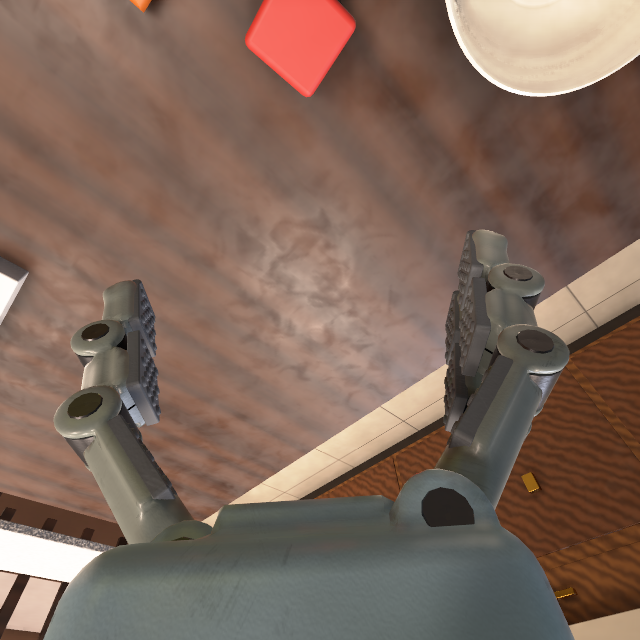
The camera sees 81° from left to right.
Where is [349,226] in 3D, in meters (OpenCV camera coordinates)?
(0.028, -0.088, 0.349)

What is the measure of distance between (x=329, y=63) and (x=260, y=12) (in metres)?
0.048

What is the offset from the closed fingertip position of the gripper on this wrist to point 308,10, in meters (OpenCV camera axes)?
(0.000, -0.171, 0.074)

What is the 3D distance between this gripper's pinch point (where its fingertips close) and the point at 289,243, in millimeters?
221

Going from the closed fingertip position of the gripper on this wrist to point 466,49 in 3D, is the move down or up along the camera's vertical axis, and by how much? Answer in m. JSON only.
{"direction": "up", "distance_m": 0.153}

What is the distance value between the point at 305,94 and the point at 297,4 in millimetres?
46

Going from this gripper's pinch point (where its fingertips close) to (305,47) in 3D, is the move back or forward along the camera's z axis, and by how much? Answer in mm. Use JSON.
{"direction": "forward", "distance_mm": 85}

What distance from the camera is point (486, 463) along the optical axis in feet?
0.218

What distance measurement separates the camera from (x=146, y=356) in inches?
4.39

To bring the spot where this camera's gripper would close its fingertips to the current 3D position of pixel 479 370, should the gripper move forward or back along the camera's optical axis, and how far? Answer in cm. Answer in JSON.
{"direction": "back", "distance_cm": 4.3}

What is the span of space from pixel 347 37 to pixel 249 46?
2.40 inches

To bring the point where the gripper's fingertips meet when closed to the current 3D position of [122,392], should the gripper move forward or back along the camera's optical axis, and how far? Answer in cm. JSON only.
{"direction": "back", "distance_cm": 4.6}

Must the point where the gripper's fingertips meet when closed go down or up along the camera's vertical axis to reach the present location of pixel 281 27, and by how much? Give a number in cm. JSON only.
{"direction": "up", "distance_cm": 16.4}

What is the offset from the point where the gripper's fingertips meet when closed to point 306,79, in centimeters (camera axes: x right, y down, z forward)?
(-0.2, -14.4, 9.5)

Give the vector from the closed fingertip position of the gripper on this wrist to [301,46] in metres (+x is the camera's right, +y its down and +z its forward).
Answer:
(-0.005, -0.158, 0.085)

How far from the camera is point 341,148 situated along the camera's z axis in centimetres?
30.5

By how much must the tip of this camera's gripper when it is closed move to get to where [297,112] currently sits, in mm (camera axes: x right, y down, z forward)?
(-11, -149, 142)

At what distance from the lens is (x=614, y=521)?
1128 mm

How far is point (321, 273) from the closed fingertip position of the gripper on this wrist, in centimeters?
23.7

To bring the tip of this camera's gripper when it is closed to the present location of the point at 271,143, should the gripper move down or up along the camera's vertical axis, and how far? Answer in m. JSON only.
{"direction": "up", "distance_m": 0.131}
